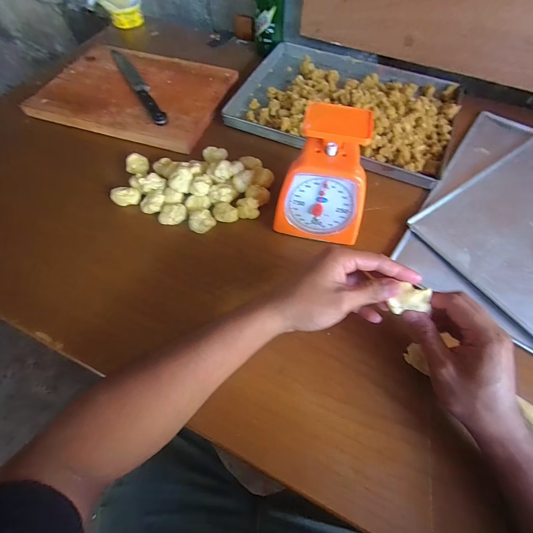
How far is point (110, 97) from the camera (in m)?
0.566
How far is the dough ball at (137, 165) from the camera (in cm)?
47.9
